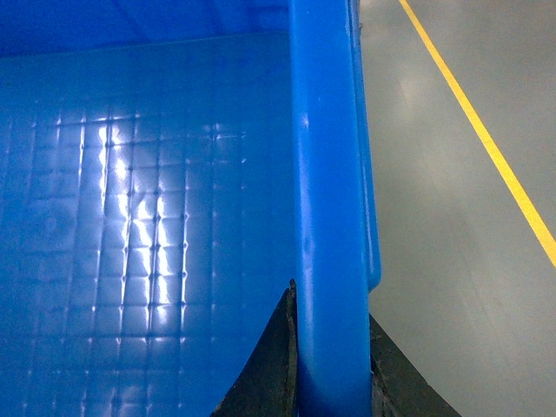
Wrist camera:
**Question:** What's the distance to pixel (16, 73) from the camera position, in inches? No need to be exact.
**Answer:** ~11 inches.

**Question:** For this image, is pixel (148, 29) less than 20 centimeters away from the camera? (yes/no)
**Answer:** No.

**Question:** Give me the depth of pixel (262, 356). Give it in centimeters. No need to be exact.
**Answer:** ~7 centimeters.

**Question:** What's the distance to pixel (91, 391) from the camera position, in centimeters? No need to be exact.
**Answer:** ~23 centimeters.

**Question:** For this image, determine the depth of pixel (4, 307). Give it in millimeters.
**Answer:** ~251 millimeters.

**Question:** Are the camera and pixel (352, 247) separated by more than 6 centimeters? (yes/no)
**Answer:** Yes.

